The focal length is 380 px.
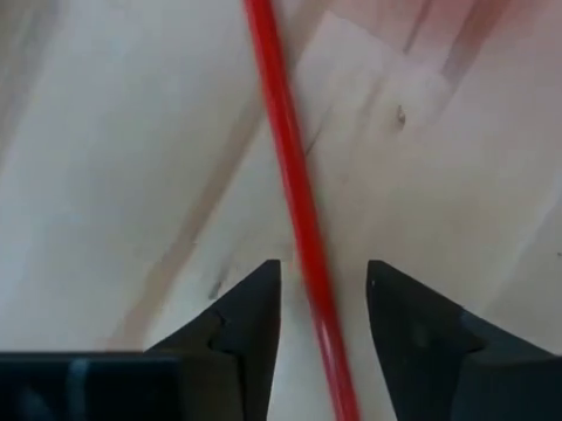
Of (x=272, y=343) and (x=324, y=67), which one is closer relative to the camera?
(x=272, y=343)

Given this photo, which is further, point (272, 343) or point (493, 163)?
point (493, 163)

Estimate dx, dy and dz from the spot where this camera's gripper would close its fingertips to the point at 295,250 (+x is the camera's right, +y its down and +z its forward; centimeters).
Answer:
(-1.0, -0.8, 0.6)

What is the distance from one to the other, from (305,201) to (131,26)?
0.231 ft

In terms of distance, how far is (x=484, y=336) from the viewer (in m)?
0.06

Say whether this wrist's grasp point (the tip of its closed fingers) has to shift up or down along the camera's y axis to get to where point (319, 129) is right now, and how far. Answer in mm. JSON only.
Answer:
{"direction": "up", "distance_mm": 44}

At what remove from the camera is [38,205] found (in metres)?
0.12

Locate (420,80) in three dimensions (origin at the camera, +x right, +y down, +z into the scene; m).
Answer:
(0.040, -0.037, 0.107)

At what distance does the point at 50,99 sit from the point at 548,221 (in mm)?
152

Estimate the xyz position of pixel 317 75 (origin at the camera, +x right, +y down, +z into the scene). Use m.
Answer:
(0.011, -0.039, 0.109)

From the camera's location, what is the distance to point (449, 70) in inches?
4.19

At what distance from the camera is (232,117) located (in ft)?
0.36

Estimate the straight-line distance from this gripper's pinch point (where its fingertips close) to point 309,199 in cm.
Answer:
2.4

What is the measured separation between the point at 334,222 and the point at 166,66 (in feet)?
0.22

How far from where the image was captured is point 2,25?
11.2 cm

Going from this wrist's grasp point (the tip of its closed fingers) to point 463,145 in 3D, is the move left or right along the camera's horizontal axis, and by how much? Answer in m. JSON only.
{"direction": "right", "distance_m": 0.039}

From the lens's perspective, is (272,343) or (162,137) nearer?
(272,343)

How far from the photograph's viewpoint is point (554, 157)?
0.352ft

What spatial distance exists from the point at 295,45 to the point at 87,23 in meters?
0.06

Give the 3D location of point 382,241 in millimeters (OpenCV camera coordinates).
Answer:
(30, 9, 113)

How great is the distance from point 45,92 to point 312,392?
122 mm

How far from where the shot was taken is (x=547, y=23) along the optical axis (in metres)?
0.10

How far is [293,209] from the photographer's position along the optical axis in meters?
0.11

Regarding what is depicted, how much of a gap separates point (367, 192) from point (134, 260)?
0.07 meters

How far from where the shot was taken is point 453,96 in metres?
0.11
